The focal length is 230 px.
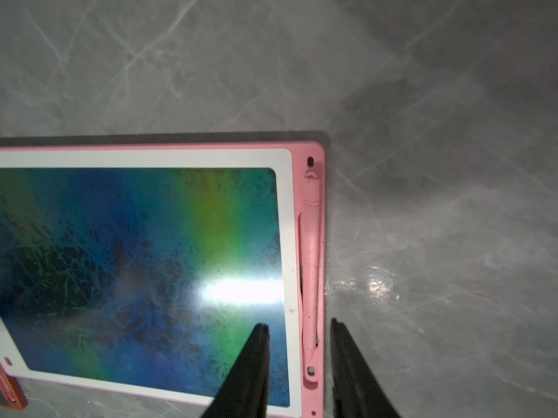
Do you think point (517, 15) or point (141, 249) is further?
point (141, 249)

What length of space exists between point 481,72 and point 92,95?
0.185m

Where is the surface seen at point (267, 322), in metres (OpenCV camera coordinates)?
(-0.007, 0.068, 0.152)

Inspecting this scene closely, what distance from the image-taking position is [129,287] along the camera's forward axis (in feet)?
0.532

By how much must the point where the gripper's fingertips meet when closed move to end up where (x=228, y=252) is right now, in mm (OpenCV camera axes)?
(-33, -26, 44)

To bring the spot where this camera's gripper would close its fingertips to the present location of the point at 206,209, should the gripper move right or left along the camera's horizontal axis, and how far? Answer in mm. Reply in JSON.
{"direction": "left", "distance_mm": 44}

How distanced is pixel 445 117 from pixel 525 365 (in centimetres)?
14.7

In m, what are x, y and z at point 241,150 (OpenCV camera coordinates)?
(-0.018, -0.028, 0.118)

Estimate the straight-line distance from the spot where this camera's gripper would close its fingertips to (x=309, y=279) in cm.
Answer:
4.4

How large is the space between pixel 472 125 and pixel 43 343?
0.327 metres

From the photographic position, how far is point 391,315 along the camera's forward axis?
139 millimetres

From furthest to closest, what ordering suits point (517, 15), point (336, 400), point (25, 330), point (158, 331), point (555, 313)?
point (25, 330), point (158, 331), point (555, 313), point (517, 15), point (336, 400)

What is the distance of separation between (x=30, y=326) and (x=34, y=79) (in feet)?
0.589

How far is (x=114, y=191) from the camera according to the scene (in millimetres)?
139

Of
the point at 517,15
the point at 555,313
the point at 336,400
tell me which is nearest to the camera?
the point at 336,400

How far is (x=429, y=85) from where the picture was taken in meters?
0.100

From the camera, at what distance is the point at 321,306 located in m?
0.142

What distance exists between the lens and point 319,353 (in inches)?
6.06

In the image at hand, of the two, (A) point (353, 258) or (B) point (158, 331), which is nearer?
(A) point (353, 258)

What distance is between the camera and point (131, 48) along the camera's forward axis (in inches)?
4.51

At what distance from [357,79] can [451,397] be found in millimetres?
194

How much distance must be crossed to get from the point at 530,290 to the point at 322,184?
0.404ft

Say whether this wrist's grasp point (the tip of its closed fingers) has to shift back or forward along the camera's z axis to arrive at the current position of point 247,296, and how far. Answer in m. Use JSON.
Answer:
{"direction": "forward", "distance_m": 0.052}

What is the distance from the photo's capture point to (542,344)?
12.9cm

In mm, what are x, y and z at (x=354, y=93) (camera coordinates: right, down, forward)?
(35, -49, 105)

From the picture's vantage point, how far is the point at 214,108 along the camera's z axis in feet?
0.385
